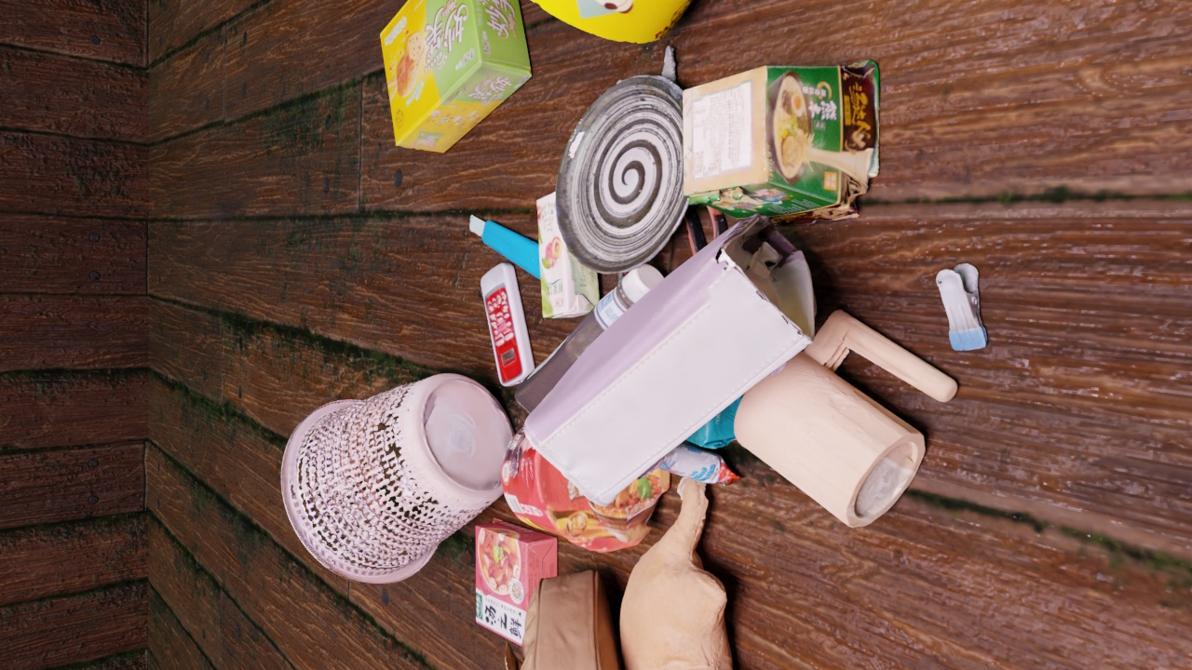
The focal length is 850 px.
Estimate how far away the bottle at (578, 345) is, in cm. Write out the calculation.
Opposite edges: (517, 403), (654, 267)
Real span parallel to the image plane ≈ 18.2 cm
Span in pixels = √((654 − 517)² + (403 − 267)²) = 193 px
Depth = focal length × real span / span in pixels = 850 × 18.2 / 193 = 80.2 cm
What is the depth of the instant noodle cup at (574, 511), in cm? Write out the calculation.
Opposite edges: (501, 469), (654, 510)
Real span parallel to the image plane ≈ 14.6 cm
Span in pixels = √((654 − 501)² + (510 − 469)²) = 158 px
Depth = focal length × real span / span in pixels = 850 × 14.6 / 158 = 78.5 cm
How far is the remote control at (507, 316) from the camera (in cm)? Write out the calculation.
Opposite edges: (496, 265), (519, 383)
Real span parallel to the image plane ≈ 13.6 cm
Span in pixels = √((519 − 496)² + (383 − 265)²) = 120 px
Depth = focal length × real span / span in pixels = 850 × 13.6 / 120 = 96.3 cm
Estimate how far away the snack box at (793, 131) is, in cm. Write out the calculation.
Opposite edges: (683, 141), (878, 141)
Real span parallel to the image plane ≈ 14.1 cm
Span in pixels = 878 − 683 = 195 px
Depth = focal length × real span / span in pixels = 850 × 14.1 / 195 = 61.5 cm
